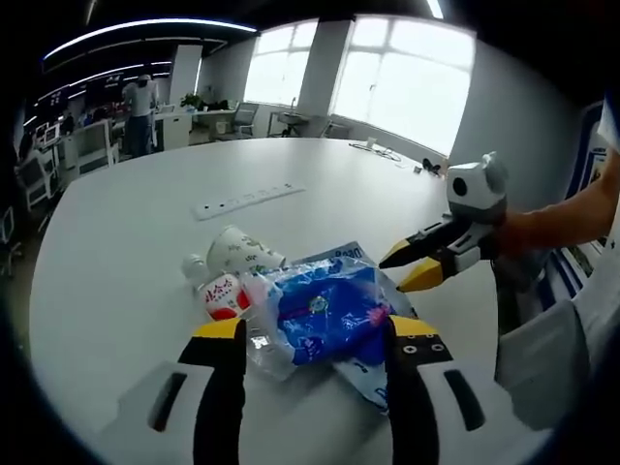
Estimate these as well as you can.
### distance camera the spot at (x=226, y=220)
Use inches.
13.9 inches

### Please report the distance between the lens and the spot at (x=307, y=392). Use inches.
6.1 inches

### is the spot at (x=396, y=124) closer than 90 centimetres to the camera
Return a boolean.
False

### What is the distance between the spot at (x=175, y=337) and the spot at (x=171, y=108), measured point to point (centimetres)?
436.8 centimetres

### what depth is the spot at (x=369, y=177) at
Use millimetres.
770 millimetres

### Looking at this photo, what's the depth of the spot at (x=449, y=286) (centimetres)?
32.7 centimetres

